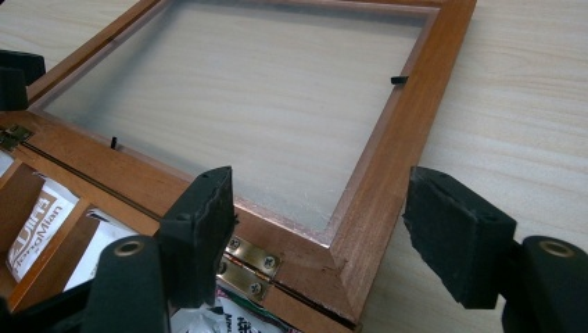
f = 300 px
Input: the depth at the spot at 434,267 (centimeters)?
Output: In camera coordinates, the spot at 434,267 has a depth of 8.1 cm.
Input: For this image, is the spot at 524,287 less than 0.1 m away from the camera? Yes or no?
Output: yes
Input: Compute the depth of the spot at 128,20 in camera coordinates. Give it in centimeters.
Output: Measured from the camera, the spot at 128,20 is 24.3 cm away.
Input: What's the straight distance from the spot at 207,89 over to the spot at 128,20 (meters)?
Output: Measured point to point, the spot at 207,89 and the spot at 128,20 are 0.097 m apart.
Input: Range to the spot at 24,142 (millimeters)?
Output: In camera coordinates, the spot at 24,142 has a depth of 172 mm.
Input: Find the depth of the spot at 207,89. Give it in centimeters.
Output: From the lens, the spot at 207,89 is about 22.3 cm away.
